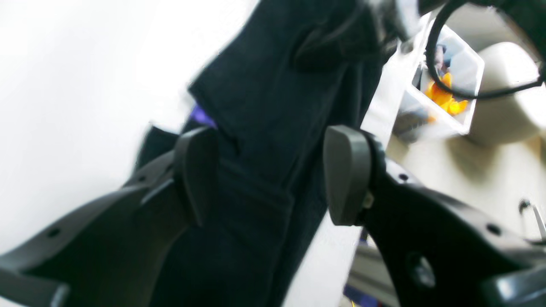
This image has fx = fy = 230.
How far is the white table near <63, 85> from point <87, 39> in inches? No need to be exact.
The white table near <63, 85> and point <87, 39> sit about 2 inches from each other.
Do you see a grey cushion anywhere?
No
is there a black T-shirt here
Yes
